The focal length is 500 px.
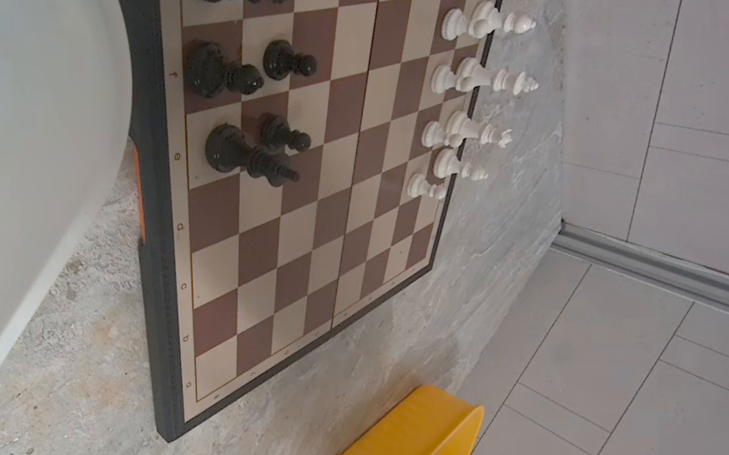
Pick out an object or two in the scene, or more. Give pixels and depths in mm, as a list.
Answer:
- board (291, 282): 309 mm

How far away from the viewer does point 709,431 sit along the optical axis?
75.8cm

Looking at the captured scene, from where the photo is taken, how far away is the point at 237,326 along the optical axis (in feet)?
0.912

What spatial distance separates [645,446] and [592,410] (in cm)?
6.5

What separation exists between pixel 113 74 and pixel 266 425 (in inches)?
12.38

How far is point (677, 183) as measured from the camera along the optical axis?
0.719 meters

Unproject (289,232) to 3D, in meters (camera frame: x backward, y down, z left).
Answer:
(-0.290, 0.004, 0.045)

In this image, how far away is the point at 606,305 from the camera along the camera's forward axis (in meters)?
0.854

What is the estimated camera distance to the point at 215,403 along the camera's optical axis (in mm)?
286

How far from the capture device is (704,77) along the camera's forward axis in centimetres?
59.2

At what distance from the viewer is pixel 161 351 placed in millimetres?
239

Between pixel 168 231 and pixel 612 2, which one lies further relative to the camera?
pixel 612 2

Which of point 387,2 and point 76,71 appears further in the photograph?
point 387,2

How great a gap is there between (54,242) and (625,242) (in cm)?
86.1

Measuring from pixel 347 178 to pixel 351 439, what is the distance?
31.9 cm

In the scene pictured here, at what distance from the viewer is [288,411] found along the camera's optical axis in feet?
1.299

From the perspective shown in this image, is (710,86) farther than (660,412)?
No

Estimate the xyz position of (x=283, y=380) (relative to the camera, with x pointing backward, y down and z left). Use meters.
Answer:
(-0.375, 0.112, 0.062)
